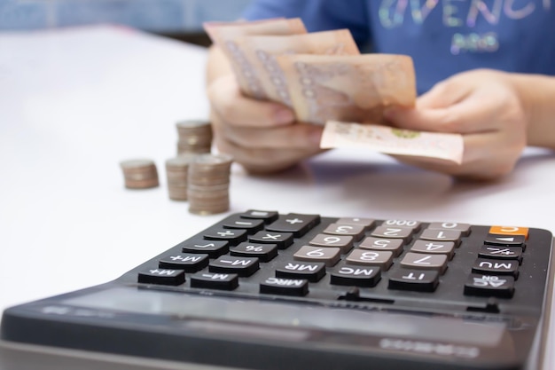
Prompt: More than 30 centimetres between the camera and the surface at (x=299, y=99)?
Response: yes

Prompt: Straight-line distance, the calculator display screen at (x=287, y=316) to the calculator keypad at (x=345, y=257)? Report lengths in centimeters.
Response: 5.3 centimetres

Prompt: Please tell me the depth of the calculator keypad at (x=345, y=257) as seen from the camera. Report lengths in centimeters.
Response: 37.2 centimetres

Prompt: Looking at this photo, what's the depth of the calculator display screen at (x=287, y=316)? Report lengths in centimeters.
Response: 32.5 centimetres

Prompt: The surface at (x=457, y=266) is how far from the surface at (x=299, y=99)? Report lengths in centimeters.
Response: 15.4 centimetres

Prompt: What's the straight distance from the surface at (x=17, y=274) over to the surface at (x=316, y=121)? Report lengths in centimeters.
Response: 16.7 centimetres

